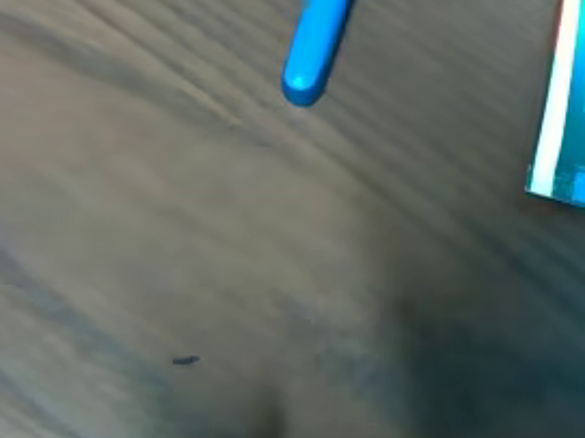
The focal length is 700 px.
> What's the depth of point <197, 309> in this frame?
~18.0 cm
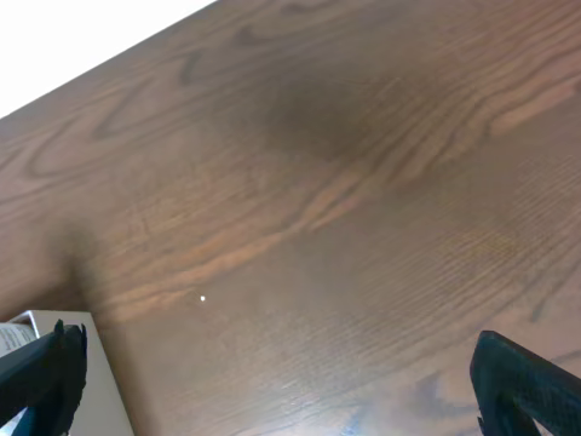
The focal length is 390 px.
> What's the depth of point <74, 194> in this frame?
~49.0 cm
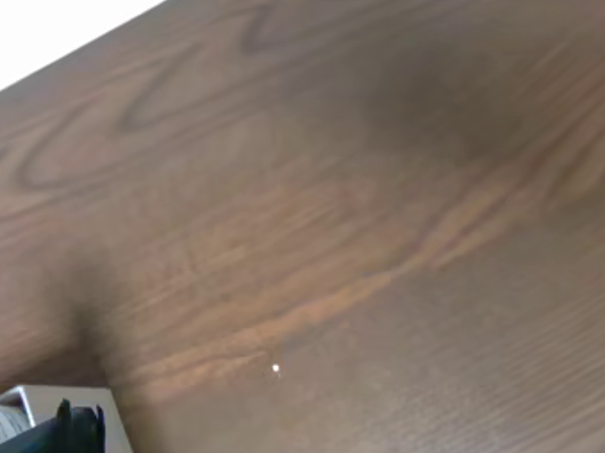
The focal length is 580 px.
> What's the depth of point <507, 2> in this frame?
~46.6 cm
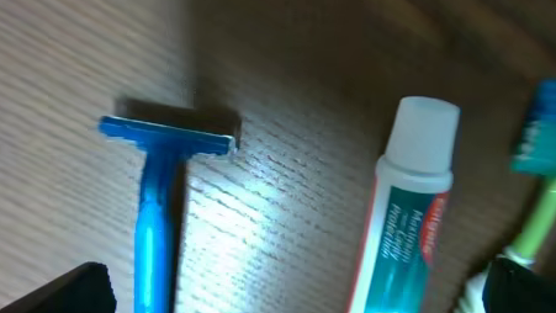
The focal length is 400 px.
> What's the depth of point <167, 173> in this frame?
~12.9 cm
